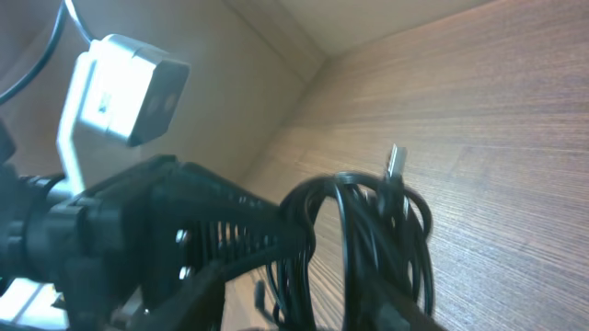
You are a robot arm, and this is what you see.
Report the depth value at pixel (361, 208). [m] 0.117 metres.
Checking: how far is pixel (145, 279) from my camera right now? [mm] 140 millimetres.
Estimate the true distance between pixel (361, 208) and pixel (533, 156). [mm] 276 millimetres.
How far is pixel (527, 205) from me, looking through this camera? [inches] 10.7 inches.
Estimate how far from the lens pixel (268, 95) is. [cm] 87.9 centimetres.
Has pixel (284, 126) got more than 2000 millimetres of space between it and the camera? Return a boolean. False
